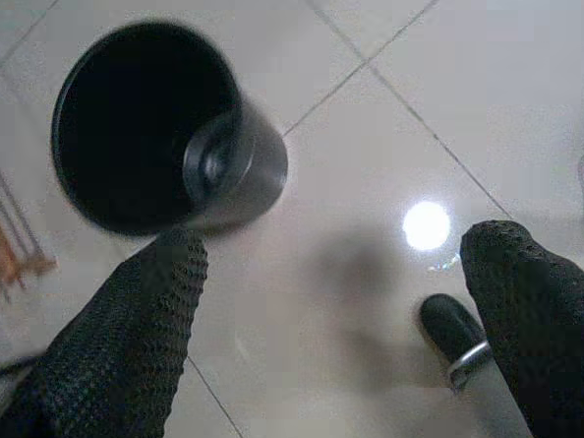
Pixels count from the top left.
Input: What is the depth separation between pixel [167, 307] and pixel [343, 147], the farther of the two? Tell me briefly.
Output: Roughly 0.558 m.
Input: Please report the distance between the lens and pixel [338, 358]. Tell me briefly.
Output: About 0.629 m.
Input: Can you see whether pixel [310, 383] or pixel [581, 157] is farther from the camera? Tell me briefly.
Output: Looks like pixel [310, 383].
